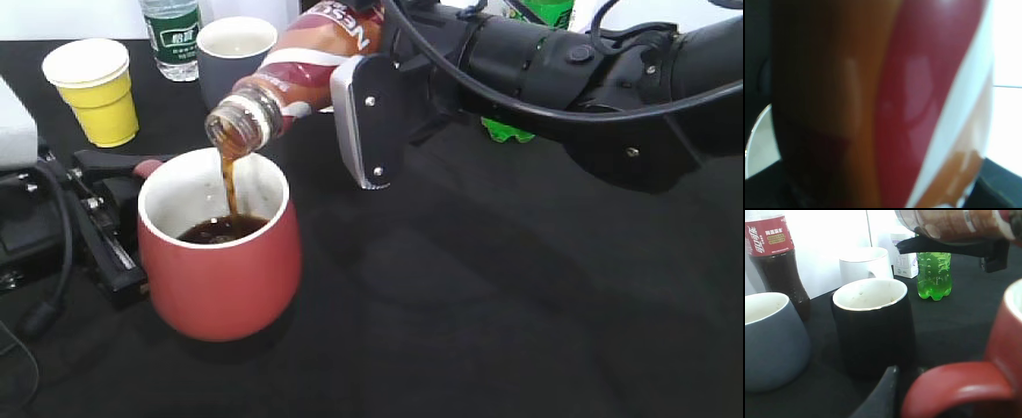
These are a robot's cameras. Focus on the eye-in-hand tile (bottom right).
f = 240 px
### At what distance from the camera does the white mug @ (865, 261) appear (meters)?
~0.358 metres

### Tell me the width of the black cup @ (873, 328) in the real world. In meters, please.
~0.078 metres

